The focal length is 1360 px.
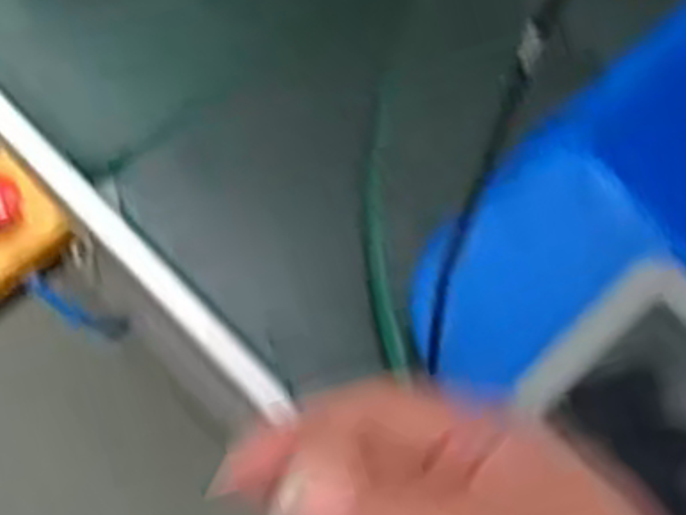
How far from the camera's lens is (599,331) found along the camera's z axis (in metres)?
0.743

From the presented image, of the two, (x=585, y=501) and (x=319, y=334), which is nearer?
(x=585, y=501)

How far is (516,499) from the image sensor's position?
0.384 metres

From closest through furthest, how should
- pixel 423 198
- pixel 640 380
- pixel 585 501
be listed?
pixel 585 501 < pixel 423 198 < pixel 640 380

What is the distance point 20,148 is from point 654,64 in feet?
1.335

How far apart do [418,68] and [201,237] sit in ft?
0.650

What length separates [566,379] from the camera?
0.740 metres

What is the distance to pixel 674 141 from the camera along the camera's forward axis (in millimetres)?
822

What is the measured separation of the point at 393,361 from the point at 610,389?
55.1 cm

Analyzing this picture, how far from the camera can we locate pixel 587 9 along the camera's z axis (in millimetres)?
820

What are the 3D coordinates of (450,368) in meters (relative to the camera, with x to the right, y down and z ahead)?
(0.061, 0.063, 0.798)

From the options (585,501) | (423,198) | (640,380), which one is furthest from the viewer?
(640,380)

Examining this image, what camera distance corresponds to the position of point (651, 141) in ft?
2.683

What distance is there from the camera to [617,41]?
2.756ft

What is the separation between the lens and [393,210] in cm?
82.7

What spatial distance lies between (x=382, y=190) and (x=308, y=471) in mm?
474

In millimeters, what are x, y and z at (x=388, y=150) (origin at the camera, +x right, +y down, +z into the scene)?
(27, -65, 825)

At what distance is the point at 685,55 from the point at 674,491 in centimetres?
61.9

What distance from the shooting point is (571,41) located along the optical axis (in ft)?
2.660

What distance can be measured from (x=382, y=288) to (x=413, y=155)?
86 millimetres

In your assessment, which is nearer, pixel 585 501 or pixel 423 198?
pixel 585 501

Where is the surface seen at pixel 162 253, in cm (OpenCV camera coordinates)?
(-11.8, -0.3, 88.6)

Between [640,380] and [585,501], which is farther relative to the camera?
[640,380]
